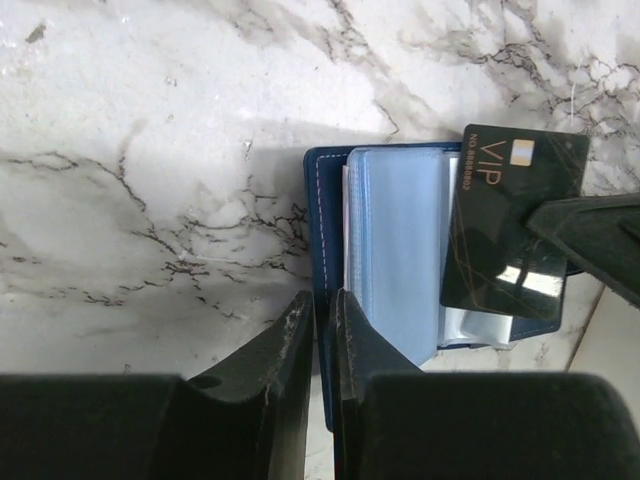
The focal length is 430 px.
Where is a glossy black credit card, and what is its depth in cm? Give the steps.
Pixel: (521, 165)
Opposite edges: (500, 313), (527, 130)
Size in pixels = sqrt((527 - 500)**2 + (313 - 130)**2) = 185 px
True size ~ 8.1 cm
Distance from the camera = focal length * true size / size in pixels = 430 * 8.1 / 185 = 18.8 cm
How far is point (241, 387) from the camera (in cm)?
7.0
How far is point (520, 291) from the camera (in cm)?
19.4
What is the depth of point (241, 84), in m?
0.15
